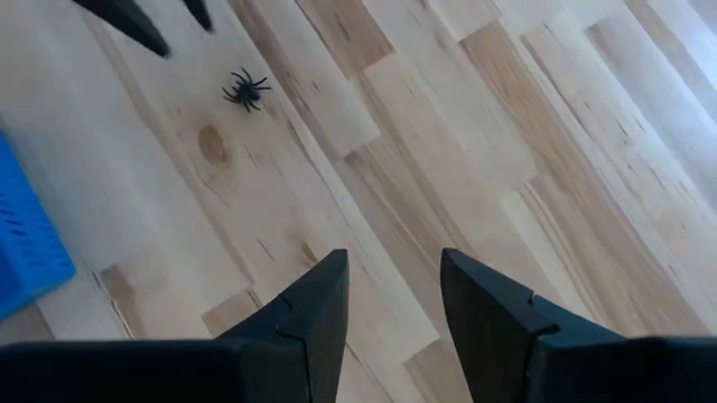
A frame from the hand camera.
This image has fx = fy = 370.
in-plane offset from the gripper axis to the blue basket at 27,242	left: 211 millimeters; down: 42 millimeters
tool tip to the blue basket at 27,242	236 millimeters
